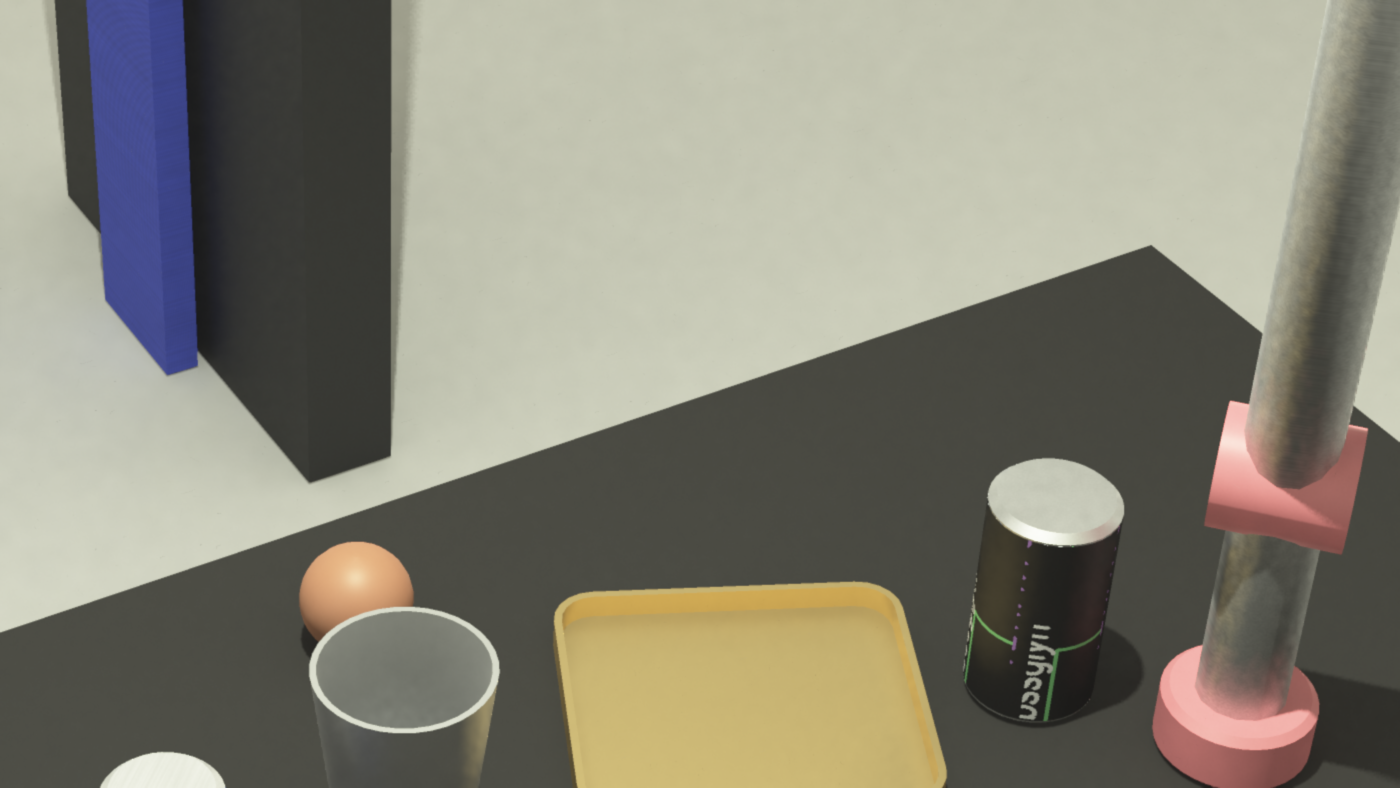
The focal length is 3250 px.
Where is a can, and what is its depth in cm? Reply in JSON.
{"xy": [1042, 589], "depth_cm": 156.4}
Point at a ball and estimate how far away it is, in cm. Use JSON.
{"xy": [351, 585], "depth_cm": 159.5}
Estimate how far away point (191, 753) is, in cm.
156.8
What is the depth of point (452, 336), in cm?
336.0
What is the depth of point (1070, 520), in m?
1.555
